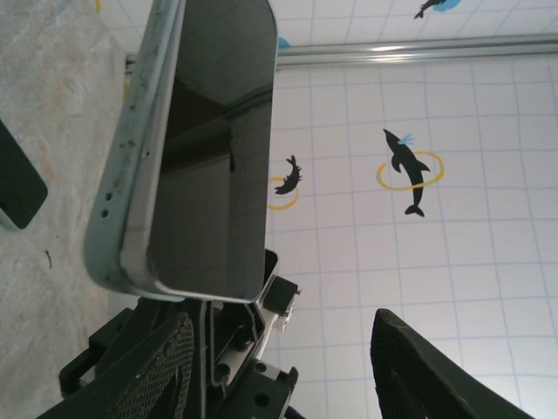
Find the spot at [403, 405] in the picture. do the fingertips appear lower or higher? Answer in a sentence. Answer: In the picture, the fingertips appear higher than the spot at [403, 405].
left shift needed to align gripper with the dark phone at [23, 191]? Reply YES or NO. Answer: YES
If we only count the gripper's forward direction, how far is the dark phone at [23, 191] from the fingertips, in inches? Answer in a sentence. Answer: Only counting the approach direction, the dark phone at [23, 191] is forward of the fingertip plane by 10.8 in.
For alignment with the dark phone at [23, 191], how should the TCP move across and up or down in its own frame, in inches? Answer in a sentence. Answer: The sideways and vertical offset from the gripper's axis to the dark phone at [23, 191] is 11.3 in to the left and 3.2 in down.
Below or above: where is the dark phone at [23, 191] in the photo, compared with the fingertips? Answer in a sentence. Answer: The dark phone at [23, 191] appears above the fingertips in the photo.
